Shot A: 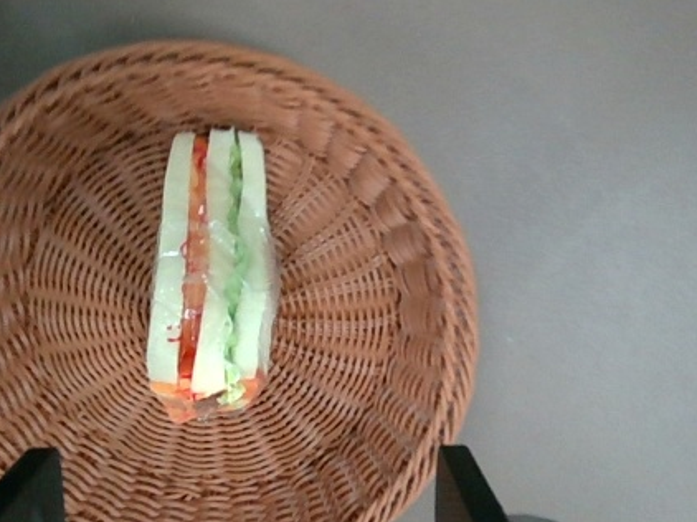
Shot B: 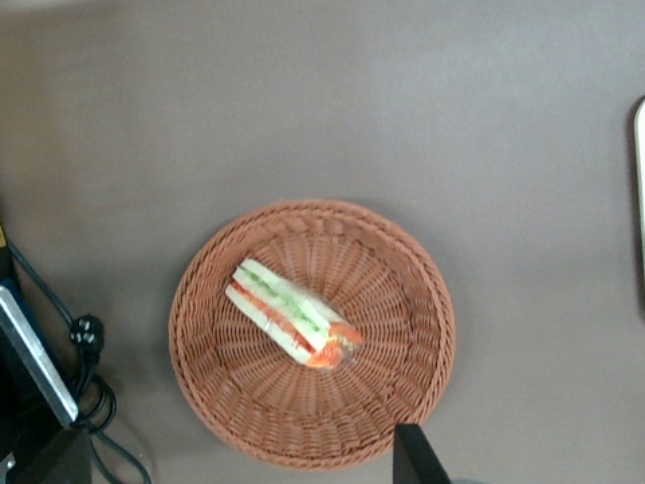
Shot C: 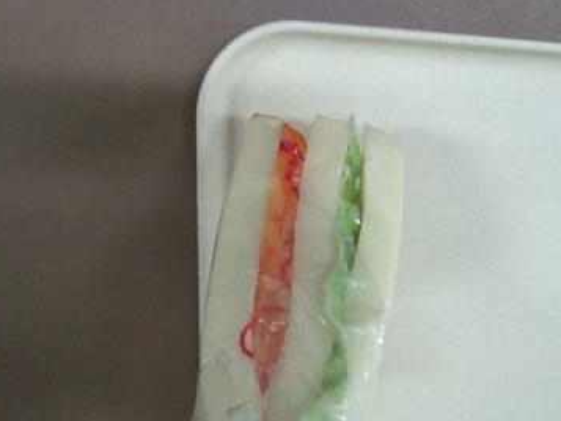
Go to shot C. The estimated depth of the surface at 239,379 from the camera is 121 mm.
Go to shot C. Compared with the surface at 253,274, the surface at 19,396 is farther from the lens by 137 mm.
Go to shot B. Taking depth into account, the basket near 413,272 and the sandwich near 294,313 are 135 mm apart.
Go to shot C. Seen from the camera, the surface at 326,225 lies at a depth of 135 mm.
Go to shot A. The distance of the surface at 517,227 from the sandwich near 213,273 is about 180 mm.
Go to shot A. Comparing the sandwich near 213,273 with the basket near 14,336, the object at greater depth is the basket.
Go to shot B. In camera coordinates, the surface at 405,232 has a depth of 515 mm.
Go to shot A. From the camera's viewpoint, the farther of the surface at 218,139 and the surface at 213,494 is the surface at 213,494.
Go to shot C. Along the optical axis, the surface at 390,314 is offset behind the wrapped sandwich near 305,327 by 125 mm.
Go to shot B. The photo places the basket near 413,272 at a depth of 533 mm.
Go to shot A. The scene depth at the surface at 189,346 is 255 mm.
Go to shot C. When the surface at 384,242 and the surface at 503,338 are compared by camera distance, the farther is the surface at 503,338.
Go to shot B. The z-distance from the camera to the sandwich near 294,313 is 479 mm.
